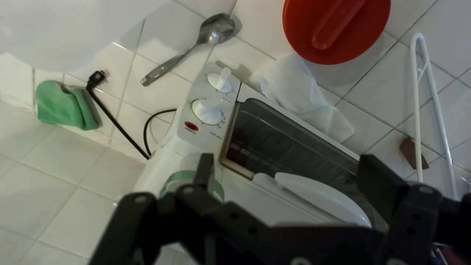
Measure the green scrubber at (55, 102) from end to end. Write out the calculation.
Real size ≈ 11.3 cm
Edge pixels: (36, 99), (90, 110)
Size in pixels = sqrt((90 - 36)^2 + (110 - 99)^2) = 55 px
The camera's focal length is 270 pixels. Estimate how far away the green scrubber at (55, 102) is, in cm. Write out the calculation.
Distance = focal length * real size / size in pixels = 270 * 11.3 / 55 = 55.5 cm
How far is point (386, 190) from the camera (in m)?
0.130
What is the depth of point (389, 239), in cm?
7.8
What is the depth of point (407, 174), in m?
0.524
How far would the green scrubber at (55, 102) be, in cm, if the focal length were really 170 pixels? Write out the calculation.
Distance = focal length * real size / size in pixels = 170 * 11.3 / 55 = 34.9 cm
